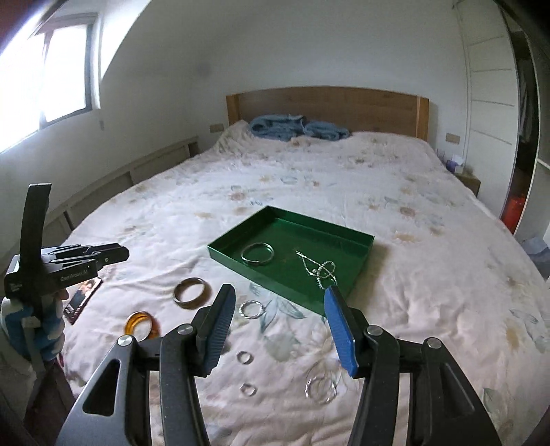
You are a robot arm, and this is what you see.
> Of the spot at [193, 112] and the spot at [277, 258], which has the smaller depth?
That would be the spot at [277, 258].
> Given the spot at [277, 128] and the spot at [432, 155], return the one farther from the camera.
Looks like the spot at [277, 128].
> How far into the scene is the spot at [355, 278], counting from the camera (centimeters)?
35.1 cm or so.
